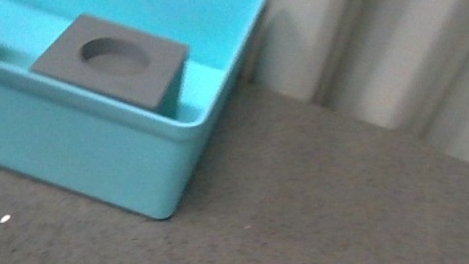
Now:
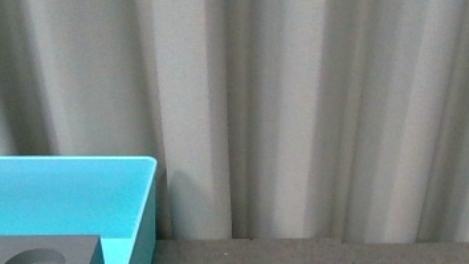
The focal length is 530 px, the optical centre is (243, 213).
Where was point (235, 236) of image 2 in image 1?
[315, 102]
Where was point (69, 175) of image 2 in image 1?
out of view
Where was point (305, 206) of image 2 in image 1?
[401, 94]
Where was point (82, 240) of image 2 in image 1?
[170, 47]
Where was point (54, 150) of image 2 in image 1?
out of view
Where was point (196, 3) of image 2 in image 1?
out of view
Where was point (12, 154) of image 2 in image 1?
out of view
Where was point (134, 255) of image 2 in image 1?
[226, 80]
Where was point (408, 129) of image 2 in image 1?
out of view
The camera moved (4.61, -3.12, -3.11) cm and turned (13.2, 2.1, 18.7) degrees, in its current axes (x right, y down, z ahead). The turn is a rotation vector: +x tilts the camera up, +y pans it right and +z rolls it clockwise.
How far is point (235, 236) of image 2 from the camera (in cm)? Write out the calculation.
Match in image 1: (315, 102)
Lens distortion: small
Corrected for the turn = (315, 102) rotated by (-13.2, -2.1, -18.7) degrees = (275, 210)
Shift in x = 275 - 235 = 40 px
Pixels from centre = 275 - 243 = 32 px
Depth = (focal length × move right - pixels from centre × move ahead) / shift = (530 × 4.61 - 32 × (-3.11)) / 40 = (2443.3 - (-99.52)) / 40 = 2542.82 / 40 = 63.6 cm
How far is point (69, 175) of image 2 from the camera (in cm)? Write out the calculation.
Match in image 1: out of view, so can't triangulate
Depth by eye ≈ 56.5 cm
